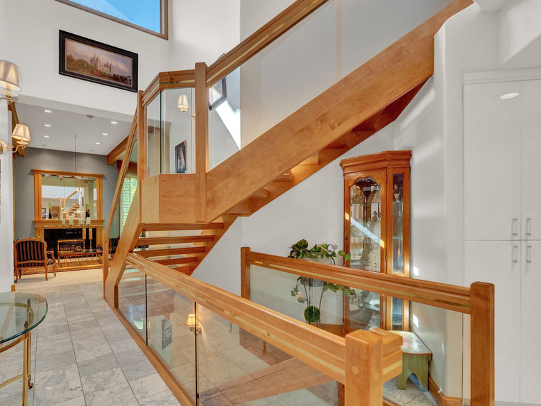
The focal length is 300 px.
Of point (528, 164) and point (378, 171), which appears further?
point (378, 171)

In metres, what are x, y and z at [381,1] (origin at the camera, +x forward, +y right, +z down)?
(2.26, 0.82, -1.48)

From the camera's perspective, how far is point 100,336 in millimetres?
3178

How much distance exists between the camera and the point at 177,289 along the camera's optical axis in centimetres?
214

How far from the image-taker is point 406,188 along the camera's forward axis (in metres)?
3.03

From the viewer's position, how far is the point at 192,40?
17.2ft

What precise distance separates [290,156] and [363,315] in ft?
4.22

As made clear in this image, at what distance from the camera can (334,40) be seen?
2.25 m

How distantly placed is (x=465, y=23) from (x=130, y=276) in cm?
399

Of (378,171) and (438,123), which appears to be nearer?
(438,123)

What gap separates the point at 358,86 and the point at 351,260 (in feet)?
6.70

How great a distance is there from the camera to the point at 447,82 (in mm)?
2170

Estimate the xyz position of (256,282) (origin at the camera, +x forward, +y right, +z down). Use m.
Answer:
(3.08, -0.16, 0.84)

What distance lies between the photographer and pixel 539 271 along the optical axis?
209cm

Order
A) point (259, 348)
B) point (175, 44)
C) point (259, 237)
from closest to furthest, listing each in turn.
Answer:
point (259, 348) → point (259, 237) → point (175, 44)

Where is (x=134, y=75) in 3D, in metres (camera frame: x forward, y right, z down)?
(5.53, -2.58, -2.40)

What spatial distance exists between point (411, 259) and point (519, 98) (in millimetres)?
1557

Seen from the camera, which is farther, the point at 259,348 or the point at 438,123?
the point at 438,123

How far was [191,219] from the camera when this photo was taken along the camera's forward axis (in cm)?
236

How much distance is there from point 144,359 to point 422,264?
105 inches

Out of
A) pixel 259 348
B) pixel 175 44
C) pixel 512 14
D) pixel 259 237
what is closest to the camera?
pixel 259 348

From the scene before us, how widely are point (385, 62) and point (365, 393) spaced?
2116 mm

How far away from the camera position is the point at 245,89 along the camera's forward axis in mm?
2347
